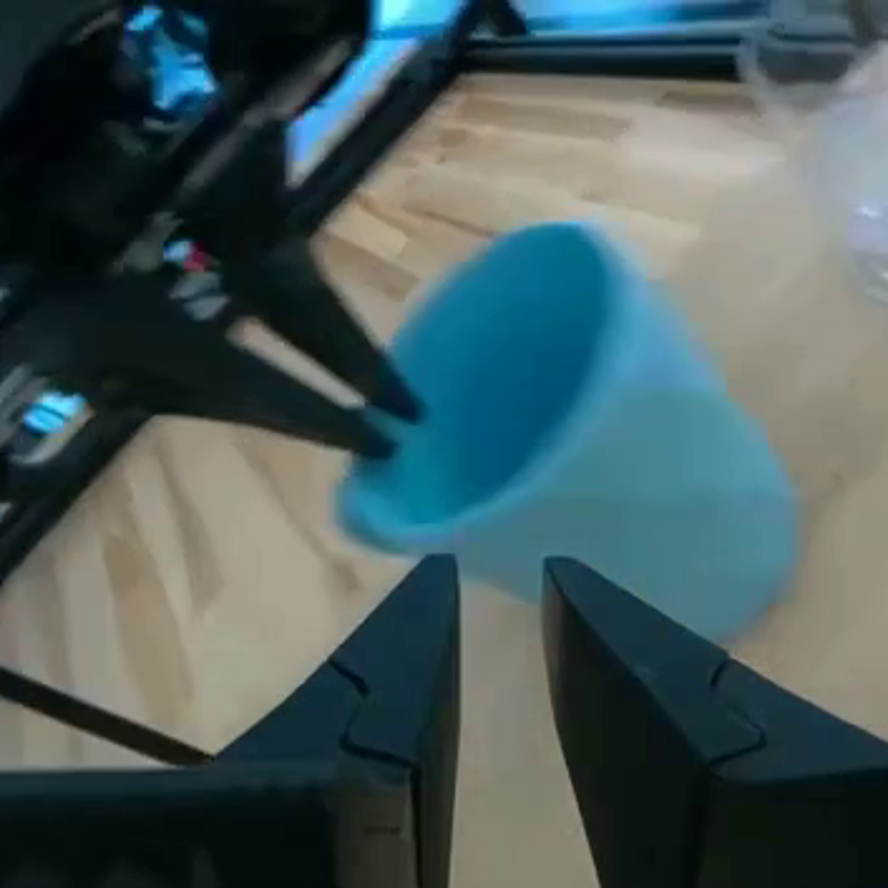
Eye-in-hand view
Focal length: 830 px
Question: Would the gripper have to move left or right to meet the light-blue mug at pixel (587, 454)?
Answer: right

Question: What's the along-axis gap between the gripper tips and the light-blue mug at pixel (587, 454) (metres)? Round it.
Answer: 0.07 metres

